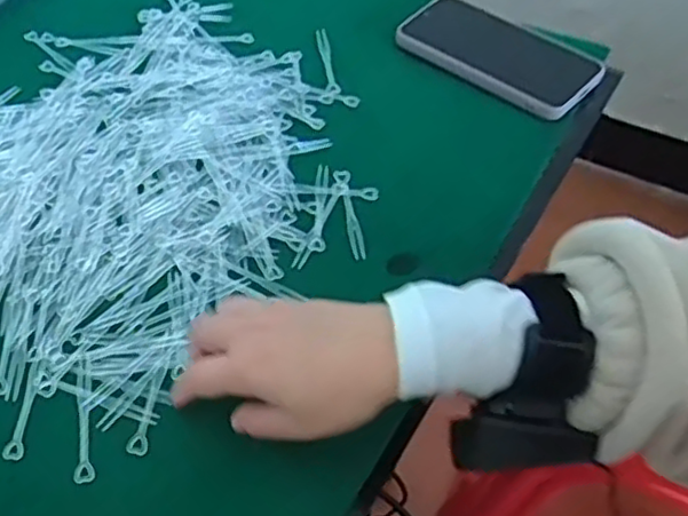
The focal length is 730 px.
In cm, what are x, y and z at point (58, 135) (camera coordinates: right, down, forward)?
(-22.4, -9.5, 56.7)

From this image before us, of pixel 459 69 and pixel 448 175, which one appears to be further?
pixel 459 69

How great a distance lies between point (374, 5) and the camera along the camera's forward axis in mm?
700

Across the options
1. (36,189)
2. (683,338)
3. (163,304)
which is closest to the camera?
(683,338)

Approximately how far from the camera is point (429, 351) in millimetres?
358

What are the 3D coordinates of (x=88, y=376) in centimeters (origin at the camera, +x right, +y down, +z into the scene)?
(-16.0, 7.4, 43.2)

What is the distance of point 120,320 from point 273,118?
219 mm

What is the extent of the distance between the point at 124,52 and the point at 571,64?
1.198 feet

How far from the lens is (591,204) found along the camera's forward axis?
1.704 m

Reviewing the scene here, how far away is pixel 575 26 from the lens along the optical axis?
1741 millimetres

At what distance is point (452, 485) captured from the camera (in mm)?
1003

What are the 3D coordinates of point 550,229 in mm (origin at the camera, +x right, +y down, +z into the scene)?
(435, -46, 1713)

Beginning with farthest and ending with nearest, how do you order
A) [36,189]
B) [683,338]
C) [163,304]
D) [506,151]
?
[506,151], [36,189], [163,304], [683,338]

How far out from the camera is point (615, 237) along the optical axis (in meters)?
0.392

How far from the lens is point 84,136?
1.869ft

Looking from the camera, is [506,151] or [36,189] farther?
[506,151]

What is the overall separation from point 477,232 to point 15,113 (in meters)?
0.372

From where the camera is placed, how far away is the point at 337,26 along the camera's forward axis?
2.219 ft

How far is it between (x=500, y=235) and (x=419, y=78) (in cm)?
17.3

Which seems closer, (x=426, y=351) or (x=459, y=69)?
(x=426, y=351)

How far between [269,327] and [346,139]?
23.9cm

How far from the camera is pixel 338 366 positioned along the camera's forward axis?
1.207 ft

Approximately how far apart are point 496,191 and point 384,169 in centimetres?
8.1
